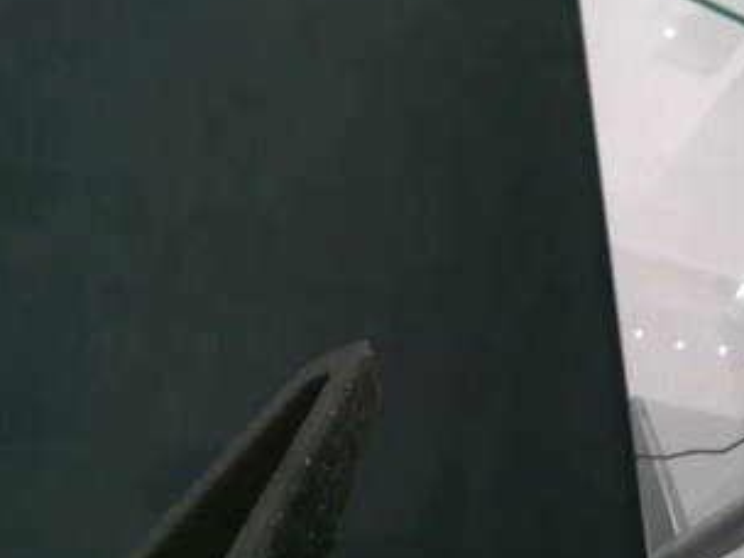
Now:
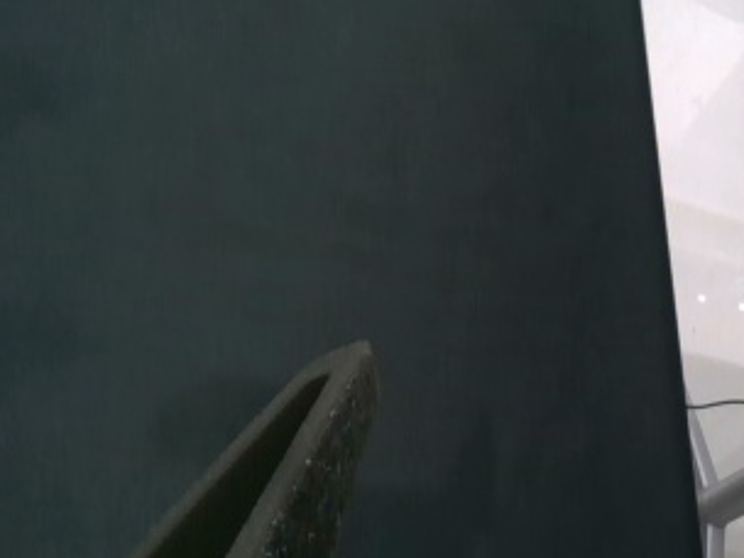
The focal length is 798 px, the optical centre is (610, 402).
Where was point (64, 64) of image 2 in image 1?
[39, 164]
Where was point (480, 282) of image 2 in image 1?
[435, 352]
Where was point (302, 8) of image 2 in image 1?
[264, 101]
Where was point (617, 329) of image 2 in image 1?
[568, 391]
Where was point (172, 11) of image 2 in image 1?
[141, 109]
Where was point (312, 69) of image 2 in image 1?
[274, 158]
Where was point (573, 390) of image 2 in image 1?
[526, 451]
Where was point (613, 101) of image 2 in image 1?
[562, 175]
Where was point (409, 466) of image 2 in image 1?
[367, 530]
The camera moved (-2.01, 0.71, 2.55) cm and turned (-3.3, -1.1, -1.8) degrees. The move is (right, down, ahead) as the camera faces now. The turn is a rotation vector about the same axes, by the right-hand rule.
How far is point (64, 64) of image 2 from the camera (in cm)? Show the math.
Match in image 1: (39, 164)
Lens distortion: too large to triangulate
Depth by eye ≈ 38.0 cm
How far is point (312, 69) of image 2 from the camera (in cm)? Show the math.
Match in image 1: (274, 158)
Lens distortion: small
Corrected for the turn = (274, 158) rotated by (3.3, 1.1, 1.8) degrees = (294, 99)
Shift in y = 99 - 69 = 30 px
Pixels from centre = 99 - 402 = -303 px
Depth = (focal length × move down - pixels from centre × move ahead) / shift = (798 × 0.71 - (-303) × 2.55) / 30 = (566.58 - (-772.65)) / 30 = 1339.23 / 30 = 44.6 cm
